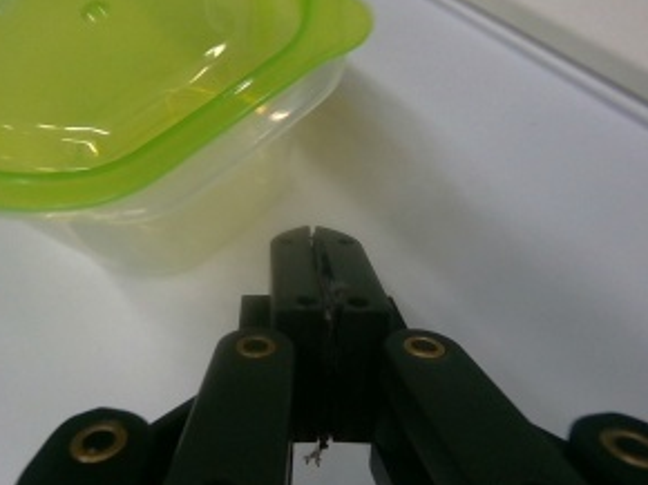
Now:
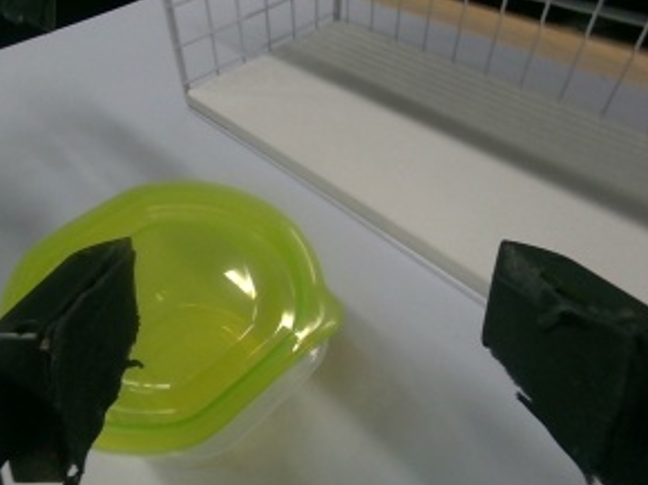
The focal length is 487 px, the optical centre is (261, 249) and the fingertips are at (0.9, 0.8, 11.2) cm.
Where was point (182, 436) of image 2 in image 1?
[103, 187]
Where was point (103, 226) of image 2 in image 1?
out of view
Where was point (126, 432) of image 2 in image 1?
[8, 182]
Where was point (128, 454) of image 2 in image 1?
[13, 213]
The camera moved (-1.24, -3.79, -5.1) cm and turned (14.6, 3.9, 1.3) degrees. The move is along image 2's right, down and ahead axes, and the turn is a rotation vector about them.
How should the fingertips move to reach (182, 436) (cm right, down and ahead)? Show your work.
In image 1: (103, 187)
Lens distortion: small
Corrected for the turn = (103, 187) rotated by (-14.6, -3.9, -1.3) degrees = (65, 316)
Parallax in y = 316 - 436 = -120 px
Pixels from centre = 316 - 249 = 67 px
Depth = (focal length * move down - pixels from centre * move ahead) / parallax = (487 * (-3.79) - 67 * (-5.1)) / (-120) = (-1845.73 - (-341.7)) / (-120) = -1504.03 / (-120) = 12.5 cm
Right of the camera = (x - centre x) * depth / focal length = (182 - 261) * 12.5 / 487 = -2.0 cm
Down from the camera = (y - centre y) * depth / focal length = (436 - 249) * 12.5 / 487 = 4.8 cm
Offset = (right, down, depth) - fingertips = (-2.0, 4.8, 12.5) - (0.9, 0.8, 11.2) = (-2.9, 4.0, 1.3) cm
Is that point where the fingertips would close? no
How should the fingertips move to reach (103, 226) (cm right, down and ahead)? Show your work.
In image 1: out of view, so can't triangulate
Depth ~ 18.3 cm
Right of the camera = (x - centre x) * depth / focal length = (103 - 261) * 18.3 / 487 = -5.9 cm
Down from the camera = (y - centre y) * depth / focal length = (226 - 249) * 18.3 / 487 = -0.9 cm
Offset = (right, down, depth) - fingertips = (-5.9, -0.9, 18.3) - (0.9, 0.8, 11.2) = (-6.8, -1.7, 7.1) cm
Is that point where the fingertips would close? no
